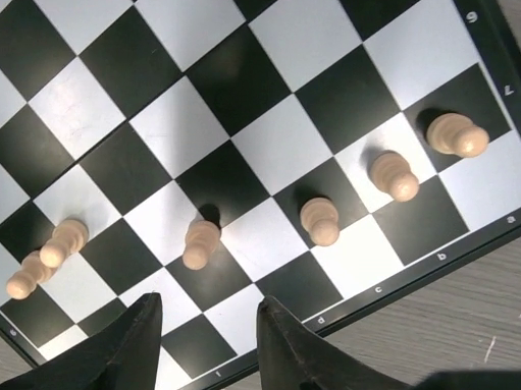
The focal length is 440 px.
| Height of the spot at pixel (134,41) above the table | 1.7 cm |
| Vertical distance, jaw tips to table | 8.0 cm |
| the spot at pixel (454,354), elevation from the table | 0.0 cm |
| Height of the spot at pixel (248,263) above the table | 1.7 cm |
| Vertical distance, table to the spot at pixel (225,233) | 1.7 cm |
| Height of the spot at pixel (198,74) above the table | 1.7 cm |
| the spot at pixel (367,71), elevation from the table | 1.6 cm |
